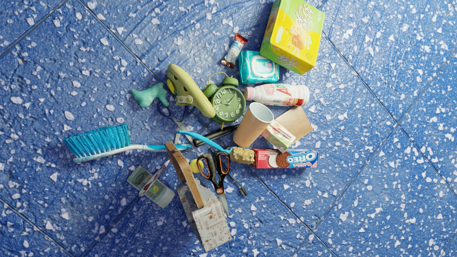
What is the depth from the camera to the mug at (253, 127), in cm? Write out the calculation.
Opposite edges: (266, 106), (235, 143)
True size parallel to the image plane ≈ 13.8 cm
Size in pixels = √((266 − 235)² + (143 − 106)²) = 48 px
Focal length ≈ 330 px
Depth = focal length × true size ÷ size in pixels = 330 × 13.8 ÷ 48 = 94.9 cm
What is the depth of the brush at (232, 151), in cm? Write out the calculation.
Opposite edges: (176, 132), (254, 155)
True size parallel to the image plane ≈ 23.2 cm
Size in pixels = √((254 − 176)² + (155 − 132)²) = 81 px
Depth = focal length × true size ÷ size in pixels = 330 × 23.2 ÷ 81 = 94.5 cm
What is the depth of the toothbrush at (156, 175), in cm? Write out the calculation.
Opposite edges: (171, 159), (139, 195)
True size parallel to the image plane ≈ 13.5 cm
Size in pixels = √((171 − 139)² + (195 − 159)²) = 48 px
Depth = focal length × true size ÷ size in pixels = 330 × 13.5 ÷ 48 = 92.8 cm
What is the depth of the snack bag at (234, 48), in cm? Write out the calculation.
Opposite edges: (242, 36), (227, 65)
True size parallel to the image plane ≈ 9.9 cm
Size in pixels = √((242 − 227)² + (65 − 36)²) = 33 px
Depth = focal length × true size ÷ size in pixels = 330 × 9.9 ÷ 33 = 99.0 cm
